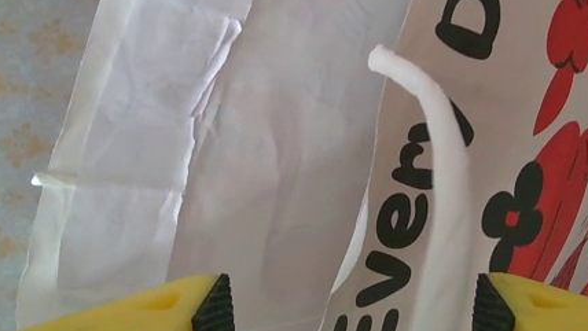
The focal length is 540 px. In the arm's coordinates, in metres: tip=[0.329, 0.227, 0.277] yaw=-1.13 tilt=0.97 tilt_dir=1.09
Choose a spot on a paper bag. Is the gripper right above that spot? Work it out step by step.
Paper bag: at (566, 50)
Where the gripper would land: (446, 288)
Gap right in the image ≈ 0.022 m
Gap up in the image ≈ 0.057 m
Image right, in the arm's axes = (cos(yaw), sin(yaw)) = (cos(-1.13), sin(-1.13)) = (0.427, -0.904)
Image up, in the arm's axes = (-sin(yaw), cos(yaw)) = (0.904, 0.427)
Move = gap right × image right + gap up × image up = 0.022 × (0.427, -0.904) + 0.057 × (0.904, 0.427) = (0.061, 0.004) m
New position = tip + move = (0.329, 0.227) + (0.061, 0.004) = (0.390, 0.231) m
Length of the move = √(0.061² + 0.004²) = 0.061 m
Lined up (within 0.02 m)? 0.061 ≥ 0.02, so no
